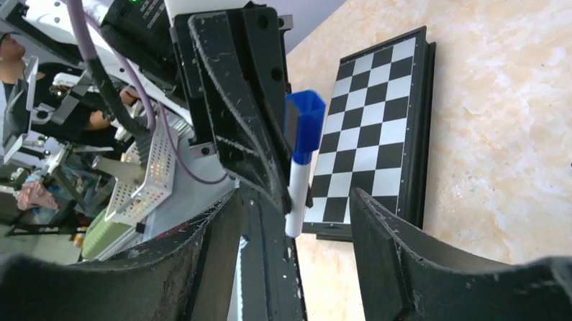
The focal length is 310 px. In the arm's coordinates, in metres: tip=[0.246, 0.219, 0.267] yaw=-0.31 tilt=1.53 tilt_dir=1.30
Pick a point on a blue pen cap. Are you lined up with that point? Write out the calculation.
Blue pen cap: at (306, 105)
Where the gripper would land if lowered straight down: (297, 193)
Offset right in the image ≈ 0.031 m
Offset up in the image ≈ 0.013 m
Image right, in the arm's axes = (cos(yaw), sin(yaw)) = (cos(-0.31), sin(-0.31)) = (0.952, -0.305)
Image up, in the arm's axes = (-sin(yaw), cos(yaw)) = (0.305, 0.952)
Move = offset right × image right + offset up × image up = 0.031 × (0.952, -0.305) + 0.013 × (0.305, 0.952) = (0.033, 0.003) m
New position = tip + move = (0.246, 0.219) + (0.033, 0.003) = (0.279, 0.222) m
Distance to move = √(0.033² + 0.003²) = 0.033 m
Lined up (within 0.02 m)? 0.033 ≥ 0.02, so no
